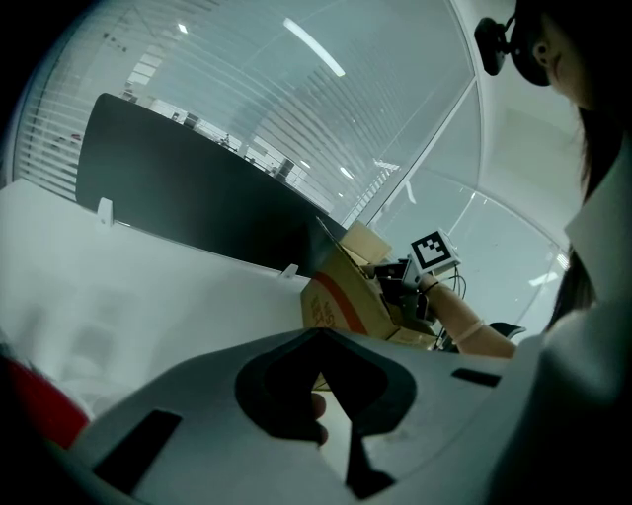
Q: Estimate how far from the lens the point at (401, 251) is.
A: 0.947m.
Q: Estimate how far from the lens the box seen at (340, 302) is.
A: 0.283m.
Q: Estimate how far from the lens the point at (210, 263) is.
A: 0.321m.
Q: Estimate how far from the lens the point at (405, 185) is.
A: 0.599m.
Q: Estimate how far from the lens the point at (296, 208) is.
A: 0.387m.
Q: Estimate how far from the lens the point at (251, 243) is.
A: 0.386m.
